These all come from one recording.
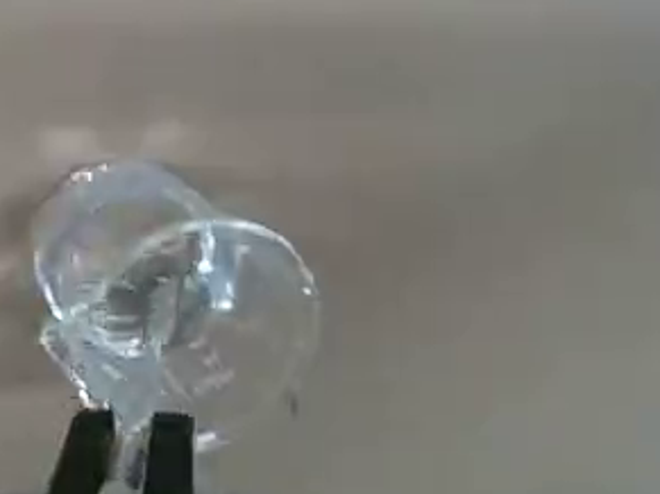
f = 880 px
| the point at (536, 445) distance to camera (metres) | 0.374 |
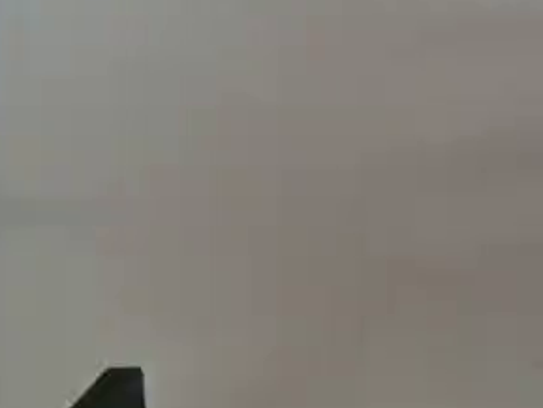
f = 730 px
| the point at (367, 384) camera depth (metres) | 0.611 |
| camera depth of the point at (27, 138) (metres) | 0.566 |
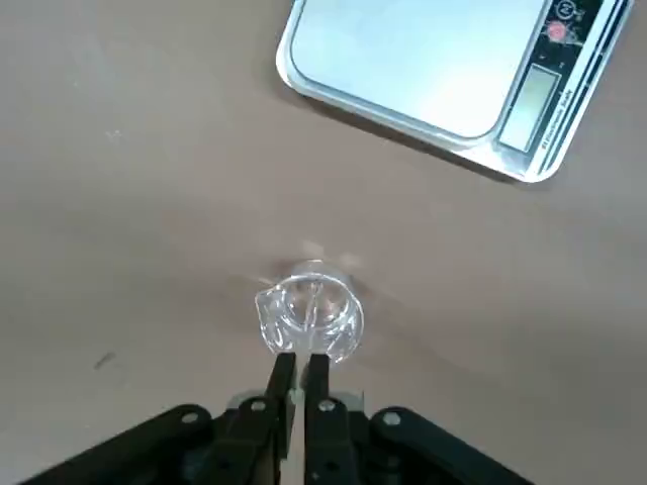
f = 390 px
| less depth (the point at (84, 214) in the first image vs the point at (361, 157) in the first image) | point at (84, 214) in the first image |
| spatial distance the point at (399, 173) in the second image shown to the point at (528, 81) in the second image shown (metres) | 0.120 |
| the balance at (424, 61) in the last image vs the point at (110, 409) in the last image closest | balance at (424, 61) in the last image |
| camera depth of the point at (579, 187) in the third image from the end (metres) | 0.341 |
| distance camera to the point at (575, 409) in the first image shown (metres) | 0.378 |
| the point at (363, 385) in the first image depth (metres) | 0.323 |
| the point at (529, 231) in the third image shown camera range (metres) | 0.289 |
